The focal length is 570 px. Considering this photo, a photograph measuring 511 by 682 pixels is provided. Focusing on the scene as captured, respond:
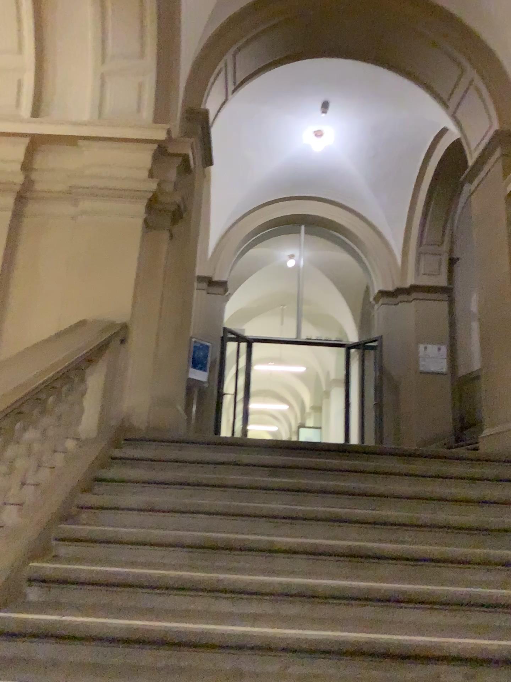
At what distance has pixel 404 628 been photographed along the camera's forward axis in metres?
2.40

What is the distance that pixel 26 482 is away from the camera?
290 centimetres

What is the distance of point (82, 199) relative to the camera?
186 inches

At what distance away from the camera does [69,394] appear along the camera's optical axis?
11.6ft

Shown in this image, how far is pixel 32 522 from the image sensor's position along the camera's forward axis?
2869mm

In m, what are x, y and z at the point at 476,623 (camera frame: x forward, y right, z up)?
(2.47, 0.96, -1.24)

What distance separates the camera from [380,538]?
10.2ft

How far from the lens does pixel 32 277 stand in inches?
184

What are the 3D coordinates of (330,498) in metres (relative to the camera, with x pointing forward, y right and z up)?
(3.52, 0.46, -0.99)

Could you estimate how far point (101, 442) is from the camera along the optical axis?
4012 mm

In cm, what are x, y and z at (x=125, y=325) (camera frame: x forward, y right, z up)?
(447, -104, 11)

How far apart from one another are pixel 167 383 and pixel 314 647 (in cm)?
287

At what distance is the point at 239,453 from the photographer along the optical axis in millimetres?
4117

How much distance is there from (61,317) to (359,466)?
8.49 feet

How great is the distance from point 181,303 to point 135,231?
738mm
